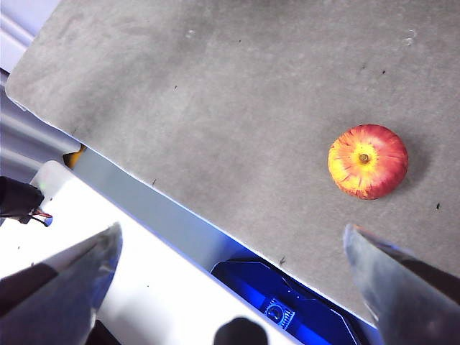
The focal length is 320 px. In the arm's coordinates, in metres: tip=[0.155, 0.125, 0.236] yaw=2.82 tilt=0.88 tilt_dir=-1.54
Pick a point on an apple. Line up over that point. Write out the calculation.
Apple: pixel (368, 159)
Spot straight below the gripper: (319, 288)
Gap right in the picture ≈ 0.064 m
Gap up in the picture ≈ 0.103 m
Picture right, in the arm's axes = (cos(yaw), sin(yaw)) = (cos(2.82), sin(2.82)) = (-0.949, 0.316)
Picture up, in the arm's axes = (-sin(yaw), cos(yaw)) = (-0.316, -0.949)
Move = gap right × picture right + gap up × picture up = 0.064 × (-0.949, 0.316) + 0.103 × (-0.316, -0.949) = (-0.093, -0.078) m
Goal = tip + move = (0.155, 0.125) + (-0.093, -0.078) = (0.062, 0.047) m
Length of the move = √((-0.093)² + (-0.078)²) = 0.121 m
Already lined up (within 0.02 m)? 0.121 ≥ 0.02, so no
